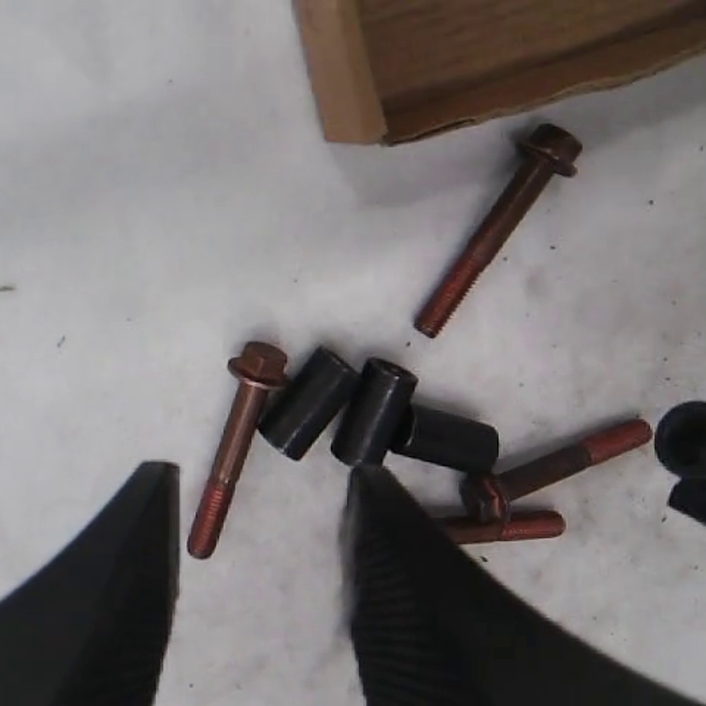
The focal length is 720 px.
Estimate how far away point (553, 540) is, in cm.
28.0
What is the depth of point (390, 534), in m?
0.09
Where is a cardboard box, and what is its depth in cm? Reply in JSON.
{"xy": [405, 69], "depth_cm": 21.6}
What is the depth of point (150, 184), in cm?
21.4
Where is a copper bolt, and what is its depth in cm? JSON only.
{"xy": [552, 150], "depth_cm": 21.9}
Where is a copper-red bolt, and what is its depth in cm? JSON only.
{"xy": [489, 493], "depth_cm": 25.0}
